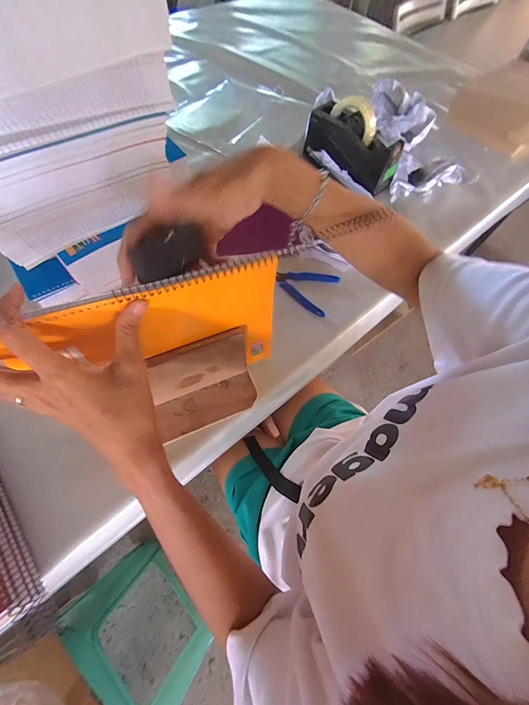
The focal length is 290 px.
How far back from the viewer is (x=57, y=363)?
21.5 cm

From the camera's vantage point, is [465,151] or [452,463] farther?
[465,151]

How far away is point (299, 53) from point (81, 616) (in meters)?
1.49

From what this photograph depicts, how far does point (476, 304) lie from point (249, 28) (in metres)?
1.19

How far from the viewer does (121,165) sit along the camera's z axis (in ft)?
1.09

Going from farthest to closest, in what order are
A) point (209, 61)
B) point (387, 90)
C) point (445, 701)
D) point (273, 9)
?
point (273, 9) > point (209, 61) > point (387, 90) > point (445, 701)

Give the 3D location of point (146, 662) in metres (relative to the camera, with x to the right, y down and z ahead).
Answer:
(-0.341, 0.895, 0.847)

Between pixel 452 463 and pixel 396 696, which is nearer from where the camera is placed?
pixel 396 696

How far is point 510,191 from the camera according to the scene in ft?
2.12

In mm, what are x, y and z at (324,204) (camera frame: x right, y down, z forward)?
(58, -143, 284)

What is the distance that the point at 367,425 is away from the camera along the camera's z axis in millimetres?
341

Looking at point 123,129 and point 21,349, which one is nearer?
point 21,349

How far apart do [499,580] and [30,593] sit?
0.40 metres

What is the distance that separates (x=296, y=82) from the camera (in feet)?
2.52

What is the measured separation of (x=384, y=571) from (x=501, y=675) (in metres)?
0.07

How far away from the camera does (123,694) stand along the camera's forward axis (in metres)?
0.48

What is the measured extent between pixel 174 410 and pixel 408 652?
323 mm

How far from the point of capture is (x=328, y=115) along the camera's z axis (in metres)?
0.59

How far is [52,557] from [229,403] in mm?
264

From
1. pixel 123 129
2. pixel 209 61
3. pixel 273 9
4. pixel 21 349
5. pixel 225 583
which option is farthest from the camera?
pixel 273 9

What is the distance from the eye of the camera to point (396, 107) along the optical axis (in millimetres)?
651

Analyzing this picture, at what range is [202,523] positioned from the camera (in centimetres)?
26.3

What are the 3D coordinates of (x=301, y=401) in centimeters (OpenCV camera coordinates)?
(8.0, 10.7, 64.4)
